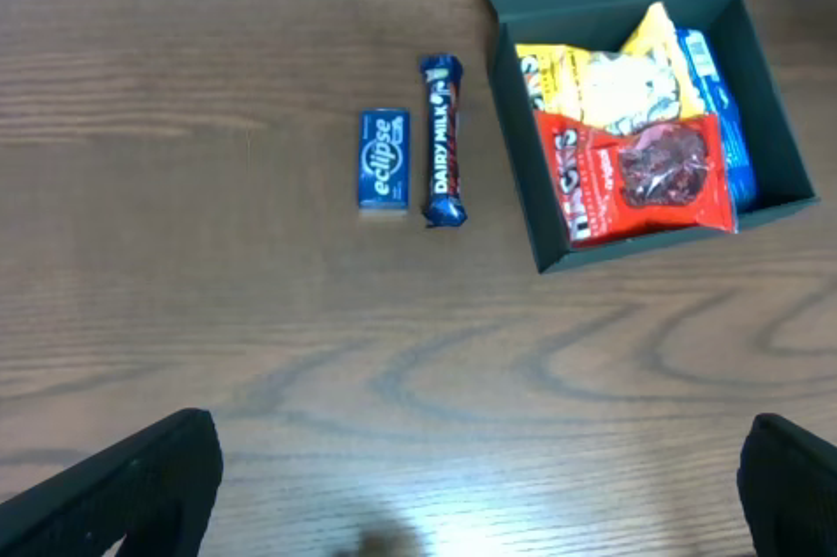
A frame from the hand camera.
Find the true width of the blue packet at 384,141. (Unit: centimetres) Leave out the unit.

3.8

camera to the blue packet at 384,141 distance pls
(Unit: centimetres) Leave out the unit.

44.9

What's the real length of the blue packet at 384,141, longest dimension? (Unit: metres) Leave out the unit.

0.081

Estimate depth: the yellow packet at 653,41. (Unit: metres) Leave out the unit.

0.444

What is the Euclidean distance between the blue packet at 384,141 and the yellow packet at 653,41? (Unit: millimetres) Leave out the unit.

224

